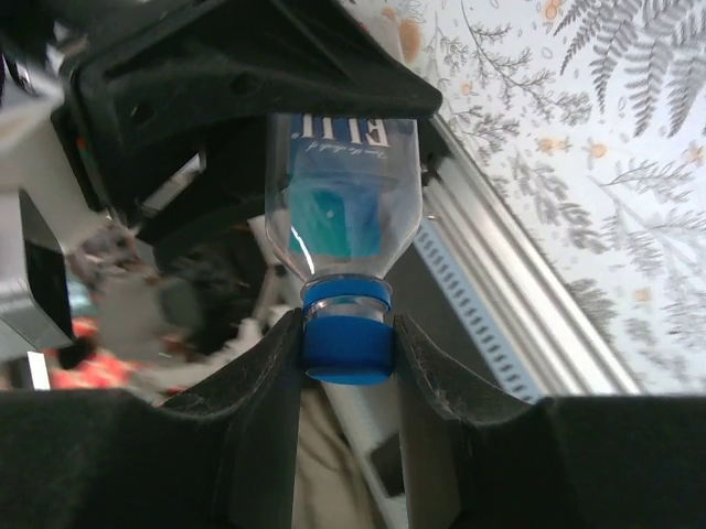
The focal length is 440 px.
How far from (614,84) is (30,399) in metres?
0.347

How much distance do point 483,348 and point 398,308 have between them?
0.478 ft

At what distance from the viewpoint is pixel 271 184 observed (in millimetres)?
157

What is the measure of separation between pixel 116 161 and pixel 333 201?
0.241ft

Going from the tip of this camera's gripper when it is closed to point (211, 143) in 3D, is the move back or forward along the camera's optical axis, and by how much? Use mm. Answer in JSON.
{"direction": "forward", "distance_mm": 40}

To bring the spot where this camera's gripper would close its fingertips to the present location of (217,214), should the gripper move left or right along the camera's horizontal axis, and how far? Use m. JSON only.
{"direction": "left", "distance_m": 0.056}

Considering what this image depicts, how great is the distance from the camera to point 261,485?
80 millimetres

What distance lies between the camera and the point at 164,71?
11.9 cm

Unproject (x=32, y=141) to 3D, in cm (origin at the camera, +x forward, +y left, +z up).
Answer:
(12.7, 9.6, 3.6)

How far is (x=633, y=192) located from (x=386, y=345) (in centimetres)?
25.2

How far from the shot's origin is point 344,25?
16.8 centimetres

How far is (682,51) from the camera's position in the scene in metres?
0.252

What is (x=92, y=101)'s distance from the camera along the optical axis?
0.115m

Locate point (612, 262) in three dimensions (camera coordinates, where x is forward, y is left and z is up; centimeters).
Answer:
(31.7, -18.9, 0.0)

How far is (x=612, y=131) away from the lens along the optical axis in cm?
29.4

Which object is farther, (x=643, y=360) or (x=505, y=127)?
(x=505, y=127)

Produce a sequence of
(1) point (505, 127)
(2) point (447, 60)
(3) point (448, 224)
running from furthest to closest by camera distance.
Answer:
(3) point (448, 224) > (2) point (447, 60) > (1) point (505, 127)

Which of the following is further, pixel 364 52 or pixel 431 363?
pixel 364 52

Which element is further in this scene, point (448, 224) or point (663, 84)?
point (448, 224)

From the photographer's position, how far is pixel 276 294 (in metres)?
0.933

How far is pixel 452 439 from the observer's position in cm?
6.2

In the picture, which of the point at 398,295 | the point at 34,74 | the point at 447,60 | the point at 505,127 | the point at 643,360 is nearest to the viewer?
the point at 34,74

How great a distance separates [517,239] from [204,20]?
32.0 cm

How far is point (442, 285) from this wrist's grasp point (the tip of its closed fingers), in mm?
354

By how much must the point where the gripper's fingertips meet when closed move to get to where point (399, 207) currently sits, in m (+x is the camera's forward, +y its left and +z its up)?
(0.003, -0.017, 0.038)

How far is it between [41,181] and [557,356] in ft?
1.261

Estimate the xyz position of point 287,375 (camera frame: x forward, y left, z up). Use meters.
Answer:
(0.107, 0.017, -0.028)
